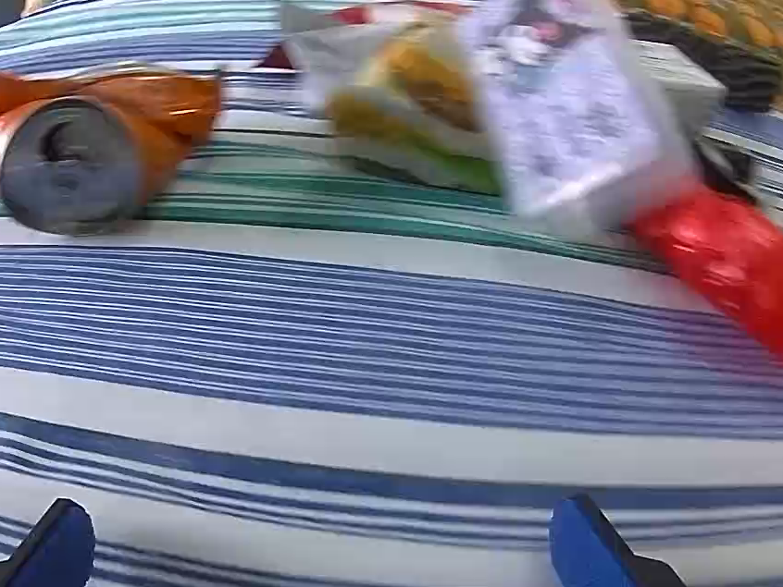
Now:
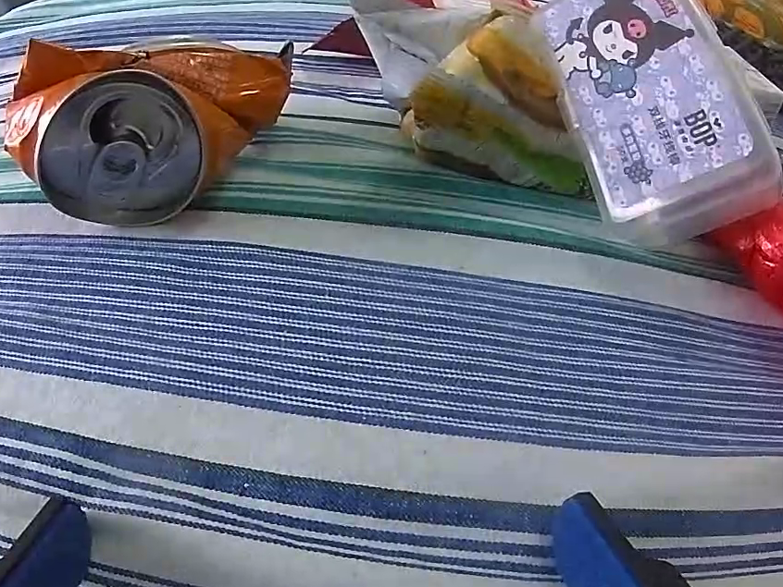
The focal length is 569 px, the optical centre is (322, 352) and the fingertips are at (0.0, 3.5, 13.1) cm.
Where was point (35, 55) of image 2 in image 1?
out of view
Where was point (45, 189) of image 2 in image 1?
[6, 204]
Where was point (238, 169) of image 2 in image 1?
[178, 181]
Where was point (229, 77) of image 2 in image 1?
[168, 97]
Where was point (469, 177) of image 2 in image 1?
[389, 181]
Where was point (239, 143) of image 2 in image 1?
[177, 158]
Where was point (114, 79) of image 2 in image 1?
[61, 104]
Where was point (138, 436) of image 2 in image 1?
[82, 419]
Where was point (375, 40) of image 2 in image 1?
[303, 57]
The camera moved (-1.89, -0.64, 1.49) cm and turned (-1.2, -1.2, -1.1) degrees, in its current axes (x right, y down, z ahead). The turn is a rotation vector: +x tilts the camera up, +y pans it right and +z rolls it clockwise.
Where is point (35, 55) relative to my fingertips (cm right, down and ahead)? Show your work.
Match in image 1: out of view, so can't triangulate
Estimated depth ≈ 13.4 cm
Right of the camera ≈ -8.4 cm
Down from the camera ≈ -8.7 cm
From the fingertips = (right, down, depth) - fingertips = (-8.4, -8.7, 13.4) - (0.0, 3.5, 13.1) = (-8.4, -12.2, 0.3) cm
Between the fingers? no
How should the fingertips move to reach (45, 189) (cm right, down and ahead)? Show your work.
Match in image 1: (6, 204)
Lens distortion: too large to triangulate
Estimated depth ≈ 14.5 cm
Right of the camera ≈ -8.0 cm
Down from the camera ≈ -4.7 cm
From the fingertips = (right, down, depth) - fingertips = (-8.0, -4.7, 14.5) - (0.0, 3.5, 13.1) = (-8.0, -8.2, 1.4) cm
Between the fingers? no
